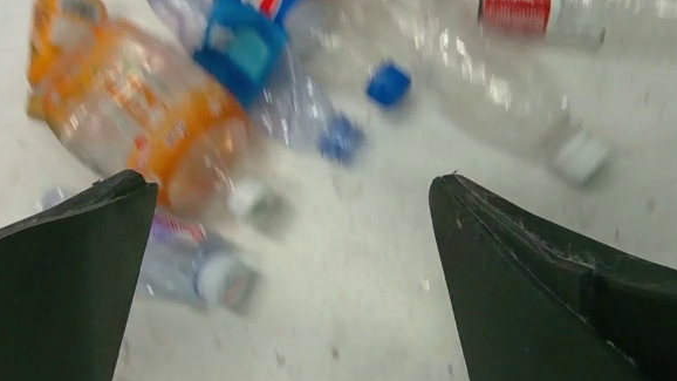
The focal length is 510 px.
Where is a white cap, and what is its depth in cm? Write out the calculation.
Location: (226, 273)
Edge pixels: (212, 303), (235, 257)
Size in the image = sqrt((235 - 212)^2 + (303 - 257)^2) = 51 px
Real size ≈ 3.2 cm
Distance = focal length * real size / size in the image = 510 * 3.2 / 51 = 32.0 cm
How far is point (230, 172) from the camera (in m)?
0.369
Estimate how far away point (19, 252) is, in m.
0.085
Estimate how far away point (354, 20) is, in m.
0.380
